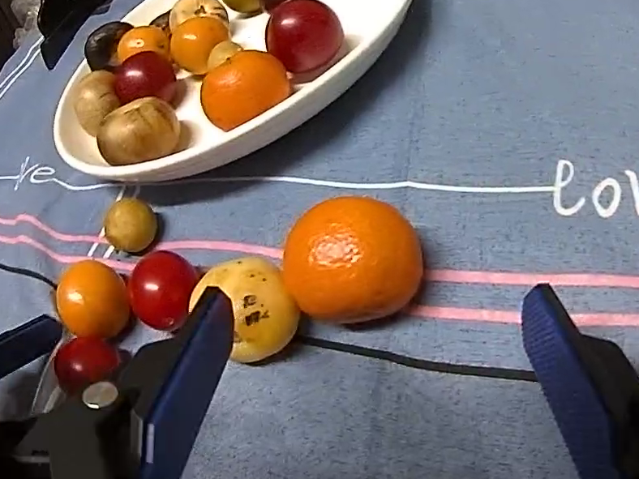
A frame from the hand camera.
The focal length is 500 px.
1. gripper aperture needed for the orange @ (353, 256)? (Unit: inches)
Best guess: 1.7 in.
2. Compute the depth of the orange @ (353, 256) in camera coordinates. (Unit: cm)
About 14.7 cm.
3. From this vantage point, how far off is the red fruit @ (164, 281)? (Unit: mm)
Maybe 176 mm.
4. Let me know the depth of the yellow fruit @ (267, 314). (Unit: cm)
It's 15.4 cm away.
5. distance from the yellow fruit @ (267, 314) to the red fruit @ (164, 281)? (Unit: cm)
I'd say 5.2 cm.
